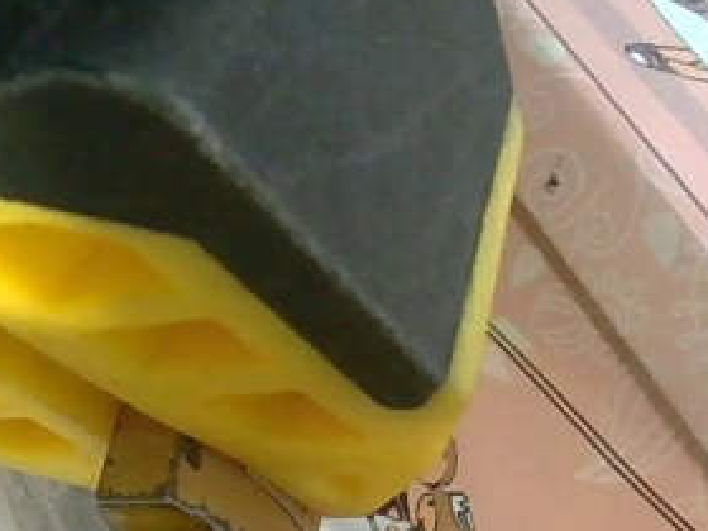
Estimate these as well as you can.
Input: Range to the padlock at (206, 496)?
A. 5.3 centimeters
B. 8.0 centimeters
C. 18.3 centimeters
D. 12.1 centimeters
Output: B
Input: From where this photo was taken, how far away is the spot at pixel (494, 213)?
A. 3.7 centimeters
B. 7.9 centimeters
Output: B
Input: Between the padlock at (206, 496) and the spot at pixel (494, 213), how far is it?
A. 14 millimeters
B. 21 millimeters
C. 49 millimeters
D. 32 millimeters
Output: D
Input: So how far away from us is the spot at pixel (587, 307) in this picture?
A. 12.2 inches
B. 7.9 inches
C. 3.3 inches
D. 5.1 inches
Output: D
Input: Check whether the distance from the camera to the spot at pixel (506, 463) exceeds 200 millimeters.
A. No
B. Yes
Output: A
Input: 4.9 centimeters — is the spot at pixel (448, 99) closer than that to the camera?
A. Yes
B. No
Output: B
